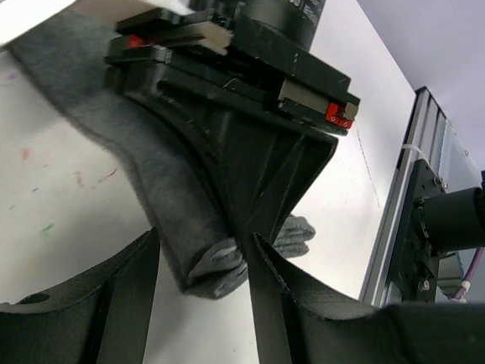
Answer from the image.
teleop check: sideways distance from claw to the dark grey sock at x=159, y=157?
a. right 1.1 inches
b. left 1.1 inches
b.
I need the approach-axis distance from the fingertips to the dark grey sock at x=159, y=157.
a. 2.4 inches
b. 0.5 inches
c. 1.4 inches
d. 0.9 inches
a.
